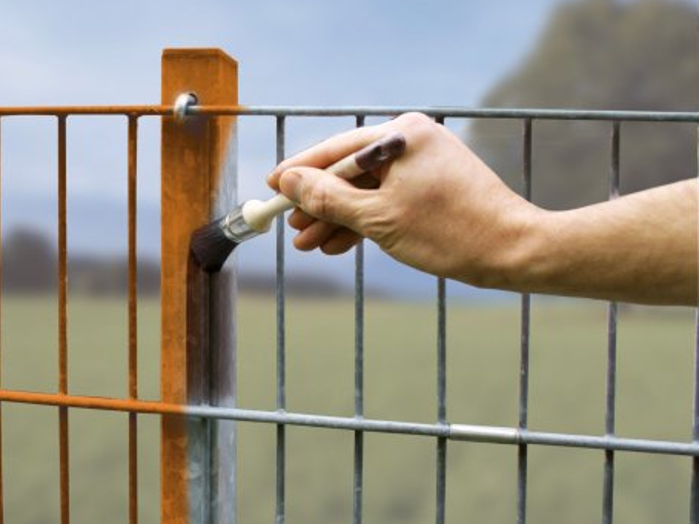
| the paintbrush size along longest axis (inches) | 6.1 |
